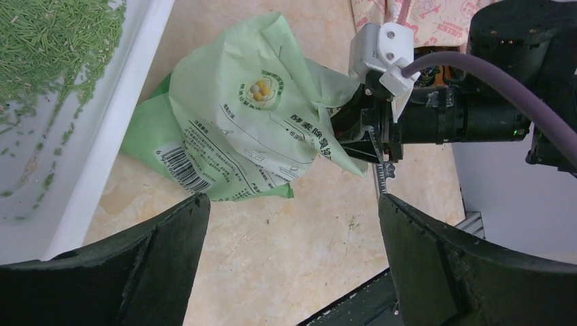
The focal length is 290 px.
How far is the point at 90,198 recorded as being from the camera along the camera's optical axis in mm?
193

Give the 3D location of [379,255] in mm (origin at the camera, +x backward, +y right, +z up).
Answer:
(-570, 167, -181)

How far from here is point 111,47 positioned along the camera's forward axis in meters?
0.33

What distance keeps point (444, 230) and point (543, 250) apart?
889mm

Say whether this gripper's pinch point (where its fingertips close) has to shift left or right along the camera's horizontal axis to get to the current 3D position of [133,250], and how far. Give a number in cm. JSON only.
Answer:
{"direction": "left", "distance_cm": 4.4}

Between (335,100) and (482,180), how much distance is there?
0.73 m

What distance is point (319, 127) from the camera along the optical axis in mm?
262

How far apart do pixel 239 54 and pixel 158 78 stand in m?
0.18

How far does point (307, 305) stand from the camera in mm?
461

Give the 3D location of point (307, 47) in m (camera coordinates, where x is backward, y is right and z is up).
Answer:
(-0.518, 0.026, 0.204)

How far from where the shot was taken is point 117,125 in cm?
20.6

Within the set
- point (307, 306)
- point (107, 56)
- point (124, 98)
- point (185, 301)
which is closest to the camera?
point (185, 301)

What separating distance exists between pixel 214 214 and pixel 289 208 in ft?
0.40

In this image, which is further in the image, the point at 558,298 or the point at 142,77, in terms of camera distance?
the point at 142,77

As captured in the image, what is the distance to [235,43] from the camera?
0.750ft

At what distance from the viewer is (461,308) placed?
0.248 ft

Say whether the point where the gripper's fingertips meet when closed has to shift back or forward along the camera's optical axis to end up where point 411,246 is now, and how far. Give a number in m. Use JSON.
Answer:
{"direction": "back", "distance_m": 0.042}

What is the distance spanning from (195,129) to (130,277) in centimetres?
23.7

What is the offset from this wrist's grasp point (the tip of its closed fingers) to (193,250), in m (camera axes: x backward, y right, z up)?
(0.024, -0.043, -0.018)

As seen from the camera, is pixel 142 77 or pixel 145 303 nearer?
pixel 145 303

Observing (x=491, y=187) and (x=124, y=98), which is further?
(x=491, y=187)

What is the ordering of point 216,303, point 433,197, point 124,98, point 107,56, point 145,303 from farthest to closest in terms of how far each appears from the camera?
point 433,197, point 216,303, point 107,56, point 124,98, point 145,303

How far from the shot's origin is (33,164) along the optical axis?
11.30 inches

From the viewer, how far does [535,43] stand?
0.20 m

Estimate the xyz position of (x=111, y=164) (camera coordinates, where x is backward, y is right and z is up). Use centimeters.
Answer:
(-20.2, -12.6, -0.1)

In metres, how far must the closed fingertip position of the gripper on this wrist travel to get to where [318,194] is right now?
0.35
